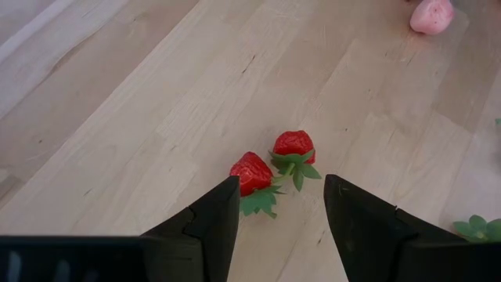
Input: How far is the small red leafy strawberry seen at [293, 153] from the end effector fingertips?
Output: about 7.3 centimetres
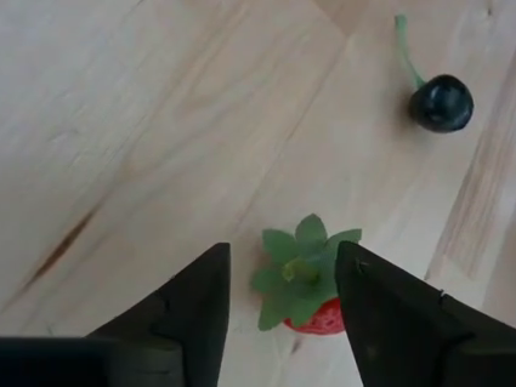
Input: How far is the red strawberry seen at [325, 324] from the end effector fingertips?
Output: about 3.2 centimetres
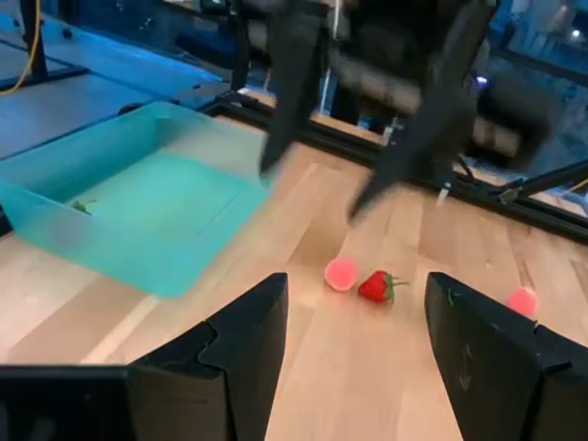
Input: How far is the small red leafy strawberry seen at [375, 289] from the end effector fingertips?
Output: about 30.2 centimetres
